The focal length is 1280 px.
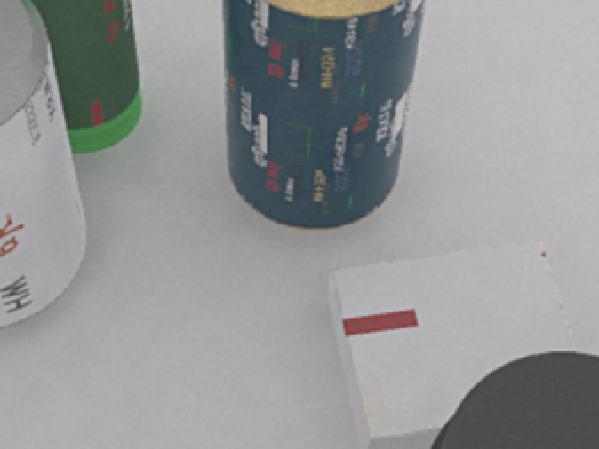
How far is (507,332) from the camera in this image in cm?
43.2

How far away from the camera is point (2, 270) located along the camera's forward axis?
0.42 meters

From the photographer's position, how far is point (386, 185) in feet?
1.55

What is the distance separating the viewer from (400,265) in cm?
44.6

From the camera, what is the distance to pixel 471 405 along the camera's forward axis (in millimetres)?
282

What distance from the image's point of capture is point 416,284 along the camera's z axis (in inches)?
17.40

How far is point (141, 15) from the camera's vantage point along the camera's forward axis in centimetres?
53.7

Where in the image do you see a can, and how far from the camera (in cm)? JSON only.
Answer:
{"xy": [320, 39], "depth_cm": 38.9}
